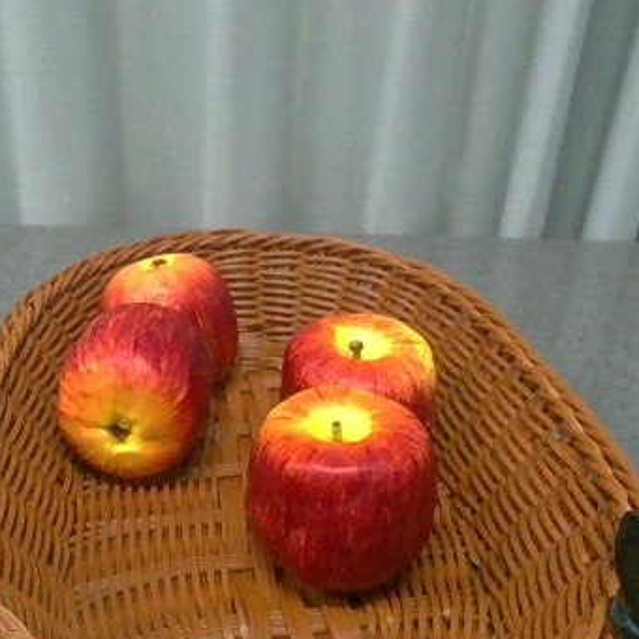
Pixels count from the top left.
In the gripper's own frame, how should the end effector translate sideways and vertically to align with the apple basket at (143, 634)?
left: 3.5 cm, down: 13.6 cm
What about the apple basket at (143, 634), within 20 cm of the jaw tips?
yes
